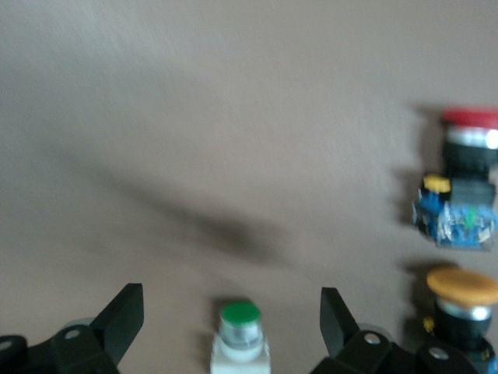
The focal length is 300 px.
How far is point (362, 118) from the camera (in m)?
0.18
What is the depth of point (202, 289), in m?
0.20
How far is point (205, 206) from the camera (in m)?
0.19
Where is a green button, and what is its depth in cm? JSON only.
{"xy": [237, 312], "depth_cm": 19.6}
